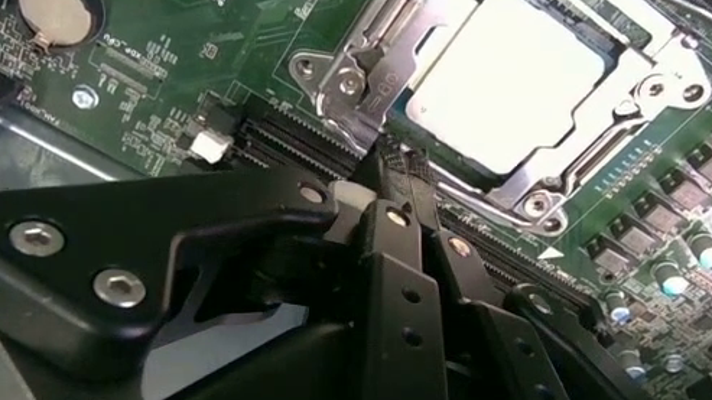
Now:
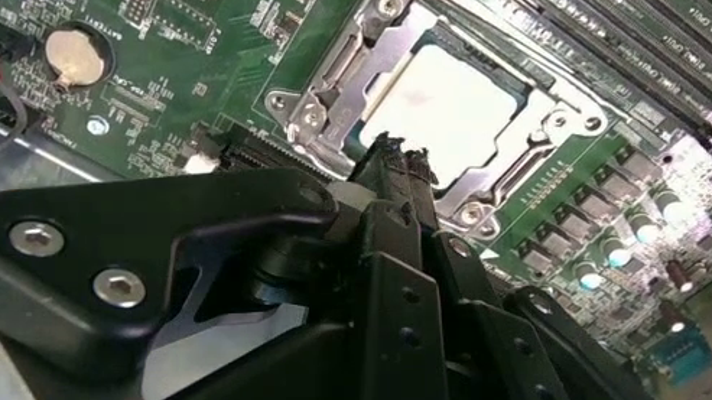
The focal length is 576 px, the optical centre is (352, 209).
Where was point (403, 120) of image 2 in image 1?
[459, 89]
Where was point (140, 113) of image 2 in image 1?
[137, 81]
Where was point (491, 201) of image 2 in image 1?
[561, 189]
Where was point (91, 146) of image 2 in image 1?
[77, 123]
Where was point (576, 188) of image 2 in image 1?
[665, 173]
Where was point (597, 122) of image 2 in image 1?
[698, 90]
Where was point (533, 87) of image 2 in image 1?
[625, 45]
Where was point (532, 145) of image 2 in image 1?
[617, 119]
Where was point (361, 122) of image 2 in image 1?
[409, 90]
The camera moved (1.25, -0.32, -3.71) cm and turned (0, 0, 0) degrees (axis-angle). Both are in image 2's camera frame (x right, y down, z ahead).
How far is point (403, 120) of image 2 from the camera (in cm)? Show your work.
In image 1: (459, 89)
Lens distortion: small
With the camera's turn undone = (459, 89) rotated by (0, 0, 0) degrees = (459, 89)
Shift in x = 459 - 403 = 56 px
Pixels from centre = 459 - 352 = 107 px
Depth = (focal length * move right - pixels from centre * move ahead) / shift = (576 * 1.25 - 107 * (-3.71)) / 56 = (720 - (-396.97)) / 56 = 1116.97 / 56 = 19.9 cm
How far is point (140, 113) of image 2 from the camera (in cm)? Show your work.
In image 1: (137, 81)
Lens distortion: small
With the camera's turn undone = (137, 81) rotated by (0, 0, 0) degrees = (137, 81)
Shift in y = 81 - 113 = -32 px
Pixels from centre = 81 - 209 = -128 px
Depth = (focal length * move down - pixels from centre * move ahead) / shift = (576 * (-0.32) - (-128) * (-3.71)) / (-32) = (-184.32 - 474.88) / (-32) = -659.2 / (-32) = 20.6 cm
